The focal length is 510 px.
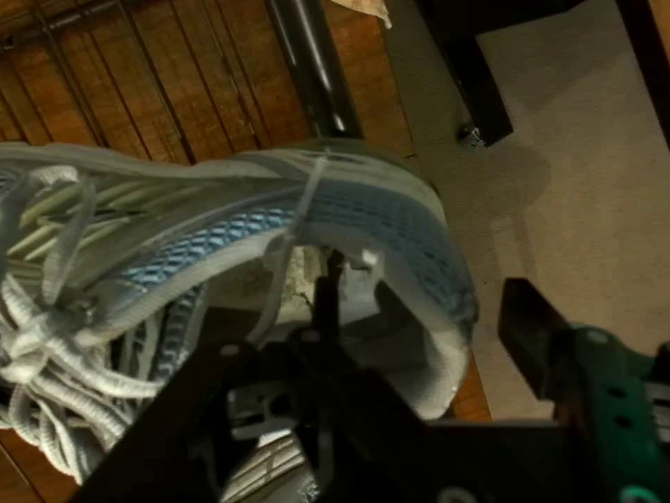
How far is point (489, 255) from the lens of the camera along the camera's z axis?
1.412 meters

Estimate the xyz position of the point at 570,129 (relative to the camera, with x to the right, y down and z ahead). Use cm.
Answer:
(60.1, -31.1, 132.1)

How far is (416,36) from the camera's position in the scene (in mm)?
1215

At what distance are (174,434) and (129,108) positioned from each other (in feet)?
1.579

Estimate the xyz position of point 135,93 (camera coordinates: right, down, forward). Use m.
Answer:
(-0.195, -0.154, 0.499)

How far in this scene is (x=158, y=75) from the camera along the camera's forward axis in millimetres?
496

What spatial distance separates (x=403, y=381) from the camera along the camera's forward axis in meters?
0.166

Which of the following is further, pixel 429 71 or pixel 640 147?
pixel 640 147

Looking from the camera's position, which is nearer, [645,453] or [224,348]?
[645,453]

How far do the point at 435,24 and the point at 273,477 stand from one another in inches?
43.67

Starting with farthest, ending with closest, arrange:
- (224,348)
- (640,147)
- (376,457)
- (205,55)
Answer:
(640,147), (205,55), (224,348), (376,457)

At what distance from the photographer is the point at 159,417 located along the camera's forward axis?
0.093 meters

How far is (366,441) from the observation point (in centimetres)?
8.3

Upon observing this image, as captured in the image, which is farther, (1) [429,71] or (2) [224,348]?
(1) [429,71]

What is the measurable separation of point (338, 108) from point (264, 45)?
0.325 m

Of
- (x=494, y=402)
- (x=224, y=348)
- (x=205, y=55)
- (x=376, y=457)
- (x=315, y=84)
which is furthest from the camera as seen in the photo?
(x=494, y=402)

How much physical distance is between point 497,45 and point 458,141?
23.9cm

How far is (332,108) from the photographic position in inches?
8.53

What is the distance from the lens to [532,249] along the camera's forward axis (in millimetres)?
1420

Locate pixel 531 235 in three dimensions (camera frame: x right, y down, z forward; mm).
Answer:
(534, -43, 1406)

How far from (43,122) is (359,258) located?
48.1cm

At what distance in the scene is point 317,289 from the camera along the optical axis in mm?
151

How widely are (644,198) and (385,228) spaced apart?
1.509 meters
